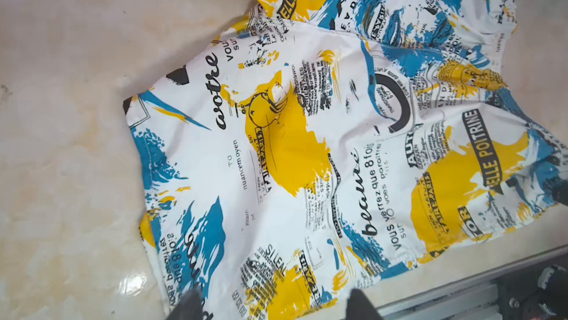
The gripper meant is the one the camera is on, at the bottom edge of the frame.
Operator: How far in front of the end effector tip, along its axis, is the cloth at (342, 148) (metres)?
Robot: 0.219 m
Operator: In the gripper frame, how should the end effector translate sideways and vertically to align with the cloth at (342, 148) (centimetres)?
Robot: 7.8 cm right, 6.5 cm down
